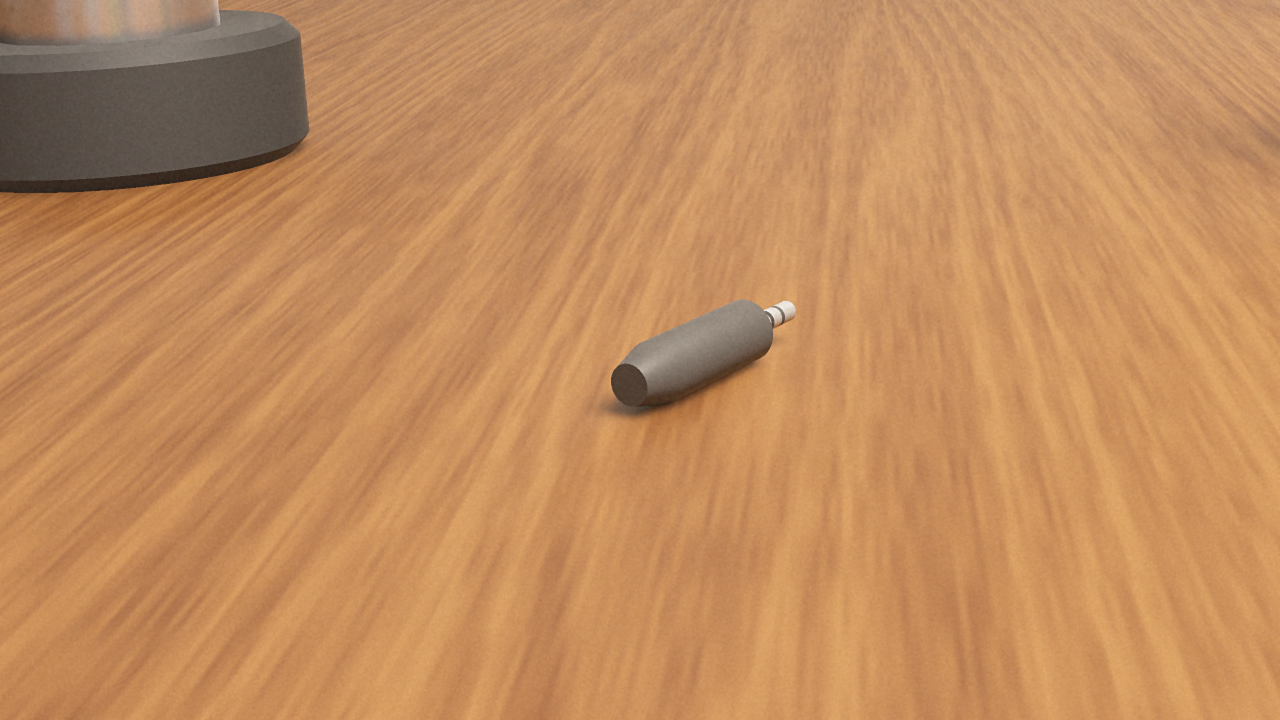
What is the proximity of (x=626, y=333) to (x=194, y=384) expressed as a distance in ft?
0.245

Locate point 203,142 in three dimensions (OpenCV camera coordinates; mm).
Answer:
(-111, -55, 513)

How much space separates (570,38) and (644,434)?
0.485 metres

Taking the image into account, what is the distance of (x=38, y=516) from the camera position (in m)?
0.278

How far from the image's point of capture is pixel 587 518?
26.6cm

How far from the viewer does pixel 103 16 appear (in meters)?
0.516

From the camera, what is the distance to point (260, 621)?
0.782ft

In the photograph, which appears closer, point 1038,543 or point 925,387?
point 1038,543

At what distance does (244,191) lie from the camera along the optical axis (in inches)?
19.67

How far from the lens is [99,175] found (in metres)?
0.505

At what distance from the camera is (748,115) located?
22.56 inches

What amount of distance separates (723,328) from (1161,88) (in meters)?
0.306

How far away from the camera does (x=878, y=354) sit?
0.334 m

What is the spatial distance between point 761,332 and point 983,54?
36.8 centimetres

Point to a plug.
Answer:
(697, 353)

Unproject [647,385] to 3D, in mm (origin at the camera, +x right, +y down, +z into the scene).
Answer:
(1, 4, 304)

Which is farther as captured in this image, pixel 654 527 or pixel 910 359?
pixel 910 359
